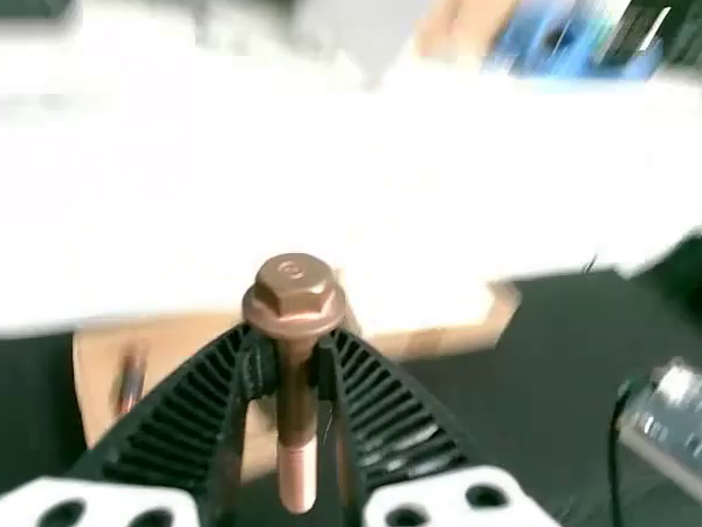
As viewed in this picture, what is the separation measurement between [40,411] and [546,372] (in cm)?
60.2

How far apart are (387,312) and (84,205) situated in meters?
0.361

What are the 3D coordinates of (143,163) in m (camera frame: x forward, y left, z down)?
(0.490, 0.193, -0.093)

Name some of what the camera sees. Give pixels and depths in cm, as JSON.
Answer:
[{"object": "copper bolt", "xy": [295, 295], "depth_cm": 11.3}]

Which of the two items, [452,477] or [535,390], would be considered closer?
[452,477]

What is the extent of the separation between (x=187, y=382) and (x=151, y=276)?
0.509 metres

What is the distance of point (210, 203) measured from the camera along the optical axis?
1.788ft

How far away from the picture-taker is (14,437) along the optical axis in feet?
1.533

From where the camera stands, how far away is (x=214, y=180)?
531 mm

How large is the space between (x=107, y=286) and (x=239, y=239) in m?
0.148

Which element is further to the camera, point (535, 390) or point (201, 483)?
point (535, 390)

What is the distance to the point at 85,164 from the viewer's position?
470mm

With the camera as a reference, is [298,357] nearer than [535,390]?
Yes

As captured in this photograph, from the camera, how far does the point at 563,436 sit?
653 mm

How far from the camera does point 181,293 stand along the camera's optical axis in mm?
607

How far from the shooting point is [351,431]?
0.303 ft

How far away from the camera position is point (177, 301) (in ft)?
2.006

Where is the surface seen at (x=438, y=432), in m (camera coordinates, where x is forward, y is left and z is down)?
(0.093, -0.015, 0.029)
